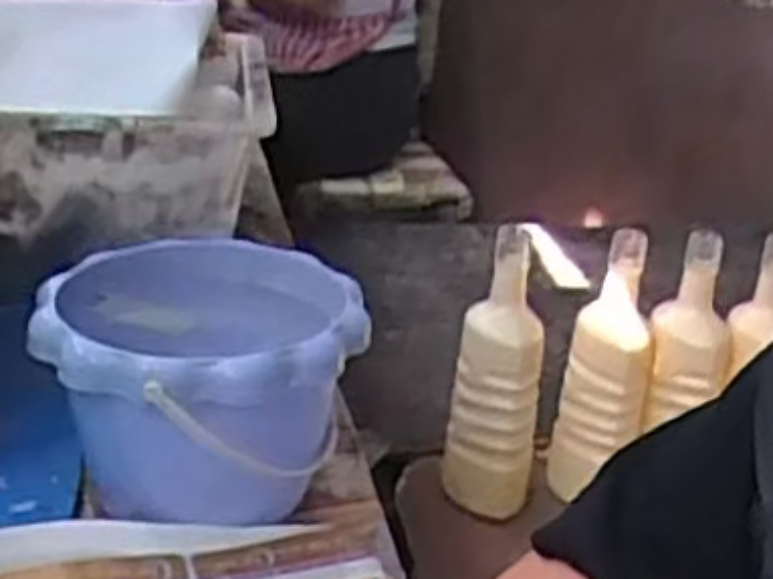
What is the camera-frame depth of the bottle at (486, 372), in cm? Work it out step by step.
Edges: (520, 228), (480, 518)
Actual size parallel to the image plane ≈ 27.1 cm
Size in pixels = √((520 − 480)² + (518 − 228)²) = 293 px
Focal length ≈ 1280 px
Depth = focal length × actual size ÷ size in pixels = 1280 × 27.1 ÷ 293 = 118.4 cm
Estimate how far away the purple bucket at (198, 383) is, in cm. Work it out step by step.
Edges: (25, 342), (371, 340)
Actual size parallel to the image plane ≈ 17.6 cm
Size in pixels = √((371 − 25)² + (342 − 340)²) = 346 px
Depth = focal length × actual size ÷ size in pixels = 1280 × 17.6 ÷ 346 = 65.1 cm
